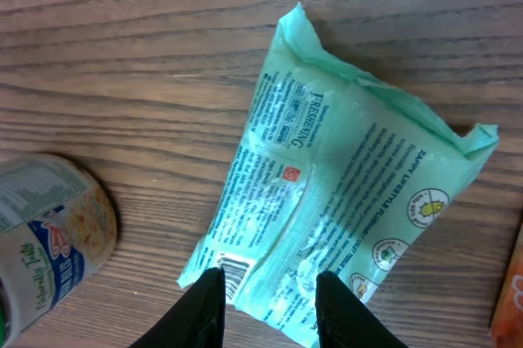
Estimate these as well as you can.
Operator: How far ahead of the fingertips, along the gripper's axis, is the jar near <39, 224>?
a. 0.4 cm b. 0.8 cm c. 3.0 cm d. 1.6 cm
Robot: c.
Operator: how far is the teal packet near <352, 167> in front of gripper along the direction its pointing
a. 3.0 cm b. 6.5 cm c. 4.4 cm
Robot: a.
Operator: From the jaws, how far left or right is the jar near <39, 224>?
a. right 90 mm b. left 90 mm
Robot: b.
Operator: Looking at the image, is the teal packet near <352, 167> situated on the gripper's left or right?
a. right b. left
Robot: a.
